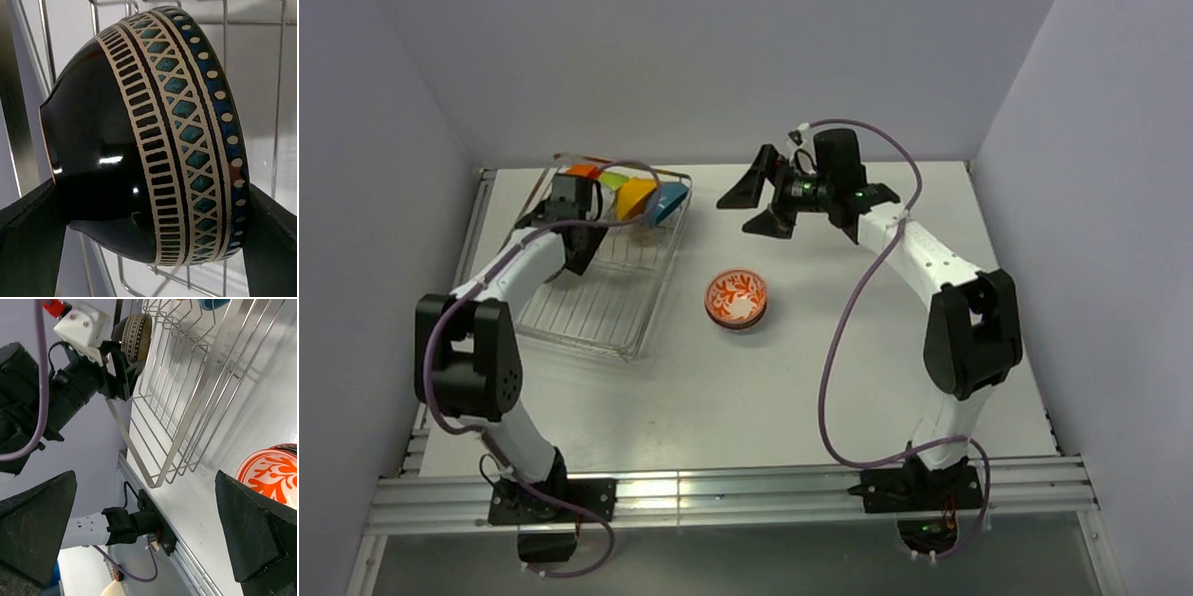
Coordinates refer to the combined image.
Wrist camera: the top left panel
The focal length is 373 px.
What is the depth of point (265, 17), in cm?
21.4
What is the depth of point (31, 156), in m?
0.215
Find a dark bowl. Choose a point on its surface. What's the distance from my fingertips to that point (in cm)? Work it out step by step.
Where the fingertips would meet: pixel (157, 188), depth ~ 14.9 cm
Dark bowl: pixel (155, 152), depth ~ 11.5 cm
Ahead = object depth - fingertip depth = 11.5 - 14.9 = -3.4 cm
Right of the fingertips ~ 0.1 cm
Down from the fingertips ~ -1.5 cm
Distance = sqrt(ahead**2 + right**2 + down**2) = sqrt((-3.4)**2 + 0.1**2 + (-1.5)**2) = 3.7 cm
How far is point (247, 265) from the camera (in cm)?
3.4
